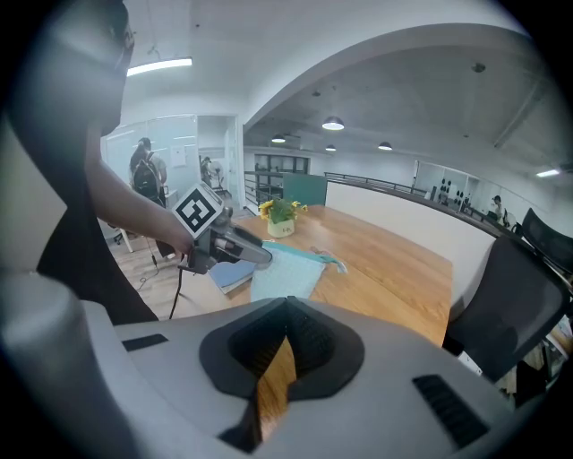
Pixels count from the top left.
Q: distance camera the surface at (x=286, y=108)
I need it in feet. Roughly is fine. Say it as you would aloud.
A: Ten feet.
Q: Estimate the true distance between the surface at (x=394, y=215) and the surface at (x=305, y=142). I need it in feet. Roughly is fine. Say it as you would aloud.
A: Sixteen feet.
Q: Which one is closer up, the pouch located at (x=286, y=273) or the surface at (x=305, y=142)?
A: The pouch located at (x=286, y=273).
Q: Find the depth of the surface at (x=220, y=151). I need it in feet. Roughly is fine. Say it as you would aloud.
A: Eleven feet.
Q: what is distance of the surface at (x=287, y=217) to the camera
I need it in feet. Roughly is fine. Say it as you would aloud.
A: Two feet.
Q: Which of the surface at (x=252, y=154) and the surface at (x=394, y=215) is at the greater distance from the camera?
A: The surface at (x=252, y=154).
Q: Find out if the surface at (x=335, y=287) is farther than 0.49 feet from the camera
A: Yep.
Q: what is distance between the pouch located at (x=286, y=273) and the surface at (x=286, y=108)
I need it in feet. Roughly is fine. Say it as you would aloud.
A: Fourteen feet.
